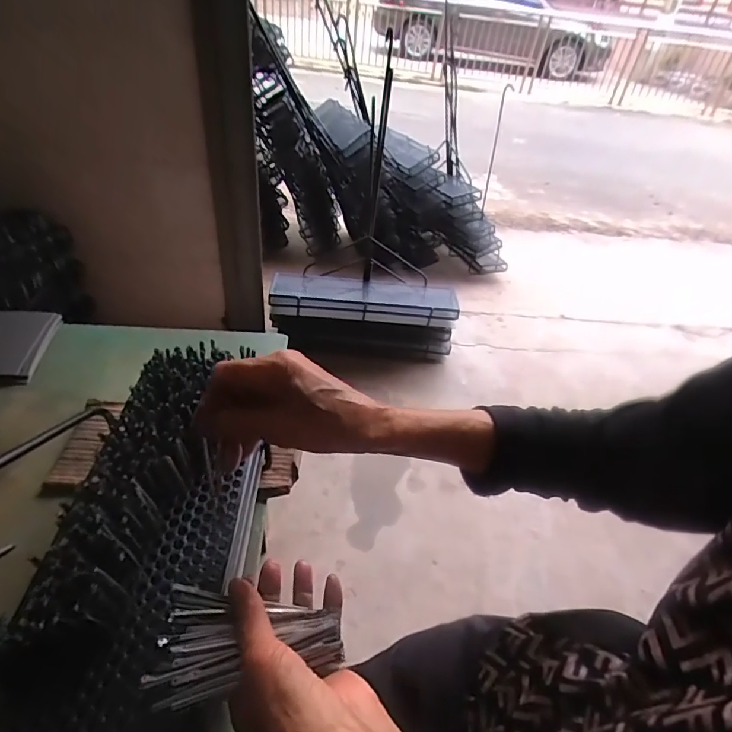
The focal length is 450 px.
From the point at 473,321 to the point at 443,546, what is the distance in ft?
3.348

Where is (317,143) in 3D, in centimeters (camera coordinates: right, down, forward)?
(-22.9, -105.5, 215.3)

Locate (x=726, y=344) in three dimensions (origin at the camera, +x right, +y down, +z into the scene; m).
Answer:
(1.481, -0.089, 1.862)

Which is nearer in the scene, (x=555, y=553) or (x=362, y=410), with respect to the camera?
(x=362, y=410)

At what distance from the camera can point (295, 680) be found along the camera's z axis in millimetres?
256

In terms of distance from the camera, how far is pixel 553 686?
12.50 inches

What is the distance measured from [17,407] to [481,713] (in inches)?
24.14

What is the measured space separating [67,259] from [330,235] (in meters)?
1.460

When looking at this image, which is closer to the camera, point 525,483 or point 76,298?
point 525,483

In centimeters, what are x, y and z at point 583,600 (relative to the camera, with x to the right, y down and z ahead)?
(51.9, 55.7, 107.9)

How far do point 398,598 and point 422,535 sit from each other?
0.177 metres

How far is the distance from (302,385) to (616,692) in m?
0.259

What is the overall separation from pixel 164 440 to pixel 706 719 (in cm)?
38.6

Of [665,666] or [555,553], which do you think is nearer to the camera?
[665,666]

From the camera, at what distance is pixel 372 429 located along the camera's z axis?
1.063 feet

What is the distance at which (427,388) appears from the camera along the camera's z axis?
154.5 cm

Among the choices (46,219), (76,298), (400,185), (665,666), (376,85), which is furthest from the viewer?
(376,85)

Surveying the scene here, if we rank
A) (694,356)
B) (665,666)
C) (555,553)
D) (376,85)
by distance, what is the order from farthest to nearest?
(376,85), (694,356), (555,553), (665,666)

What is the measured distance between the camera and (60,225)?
1270 millimetres

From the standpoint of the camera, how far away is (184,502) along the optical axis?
1.299 ft

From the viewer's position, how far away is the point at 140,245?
54.38 inches

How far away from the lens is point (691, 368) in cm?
173.1

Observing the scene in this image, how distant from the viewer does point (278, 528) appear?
109.0 centimetres
